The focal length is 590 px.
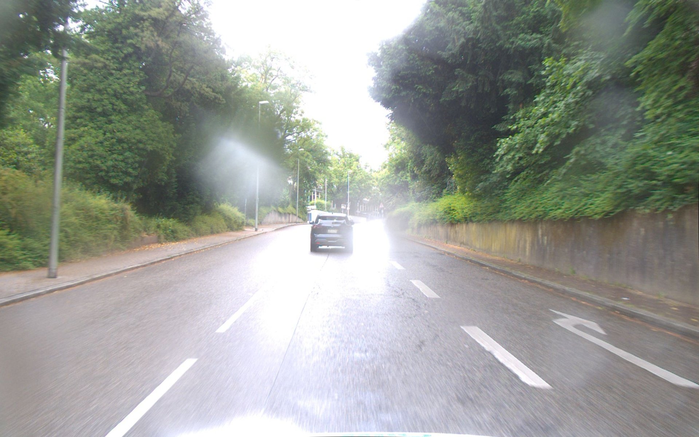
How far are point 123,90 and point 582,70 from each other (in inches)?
711

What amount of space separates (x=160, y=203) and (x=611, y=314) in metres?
26.3

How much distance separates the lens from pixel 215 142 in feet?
104

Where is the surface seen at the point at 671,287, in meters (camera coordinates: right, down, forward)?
(5.99, 1.32, 11.12)

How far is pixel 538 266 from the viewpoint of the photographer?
17616 millimetres

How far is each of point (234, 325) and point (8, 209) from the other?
1144 centimetres

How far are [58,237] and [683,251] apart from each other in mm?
15782

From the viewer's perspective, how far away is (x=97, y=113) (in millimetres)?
24107

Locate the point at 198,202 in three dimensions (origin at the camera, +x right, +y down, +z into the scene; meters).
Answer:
(-9.04, -0.69, 33.99)

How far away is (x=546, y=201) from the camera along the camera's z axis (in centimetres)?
1743

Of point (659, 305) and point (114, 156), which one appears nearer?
point (659, 305)

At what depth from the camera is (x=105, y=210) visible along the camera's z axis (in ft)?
69.0

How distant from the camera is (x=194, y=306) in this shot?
392 inches

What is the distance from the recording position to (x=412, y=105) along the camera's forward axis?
85.4 feet

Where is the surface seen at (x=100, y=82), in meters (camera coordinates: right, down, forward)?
(-10.50, -5.21, 24.27)

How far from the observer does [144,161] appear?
24.8m

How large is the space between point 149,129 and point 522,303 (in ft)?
61.2

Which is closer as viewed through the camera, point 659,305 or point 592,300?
point 659,305

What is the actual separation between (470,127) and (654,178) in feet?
38.7

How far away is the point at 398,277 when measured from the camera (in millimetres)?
14393

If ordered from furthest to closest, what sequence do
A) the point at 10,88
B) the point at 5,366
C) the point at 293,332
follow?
the point at 10,88
the point at 293,332
the point at 5,366

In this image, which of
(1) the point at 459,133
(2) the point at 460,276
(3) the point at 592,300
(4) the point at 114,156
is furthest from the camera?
(1) the point at 459,133

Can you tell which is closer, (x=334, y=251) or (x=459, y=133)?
(x=334, y=251)
